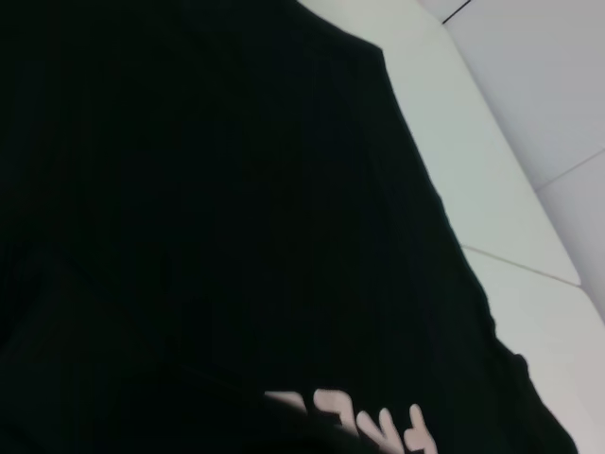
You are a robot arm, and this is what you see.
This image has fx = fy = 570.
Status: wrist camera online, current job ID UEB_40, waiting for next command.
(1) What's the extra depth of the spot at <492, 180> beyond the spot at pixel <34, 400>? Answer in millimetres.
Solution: Something like 559 mm.
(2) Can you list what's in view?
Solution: I can see a dark piece of fabric with pale lettering on it, and pale panels with thin seams beside it.
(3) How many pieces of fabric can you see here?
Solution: There is one piece of fabric.
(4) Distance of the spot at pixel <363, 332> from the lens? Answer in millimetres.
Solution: Around 375 mm.
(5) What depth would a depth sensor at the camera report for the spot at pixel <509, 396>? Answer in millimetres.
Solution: It's 464 mm away.
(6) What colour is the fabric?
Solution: Black or very dark
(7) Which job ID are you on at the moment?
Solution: The current job ID is UEB_40.
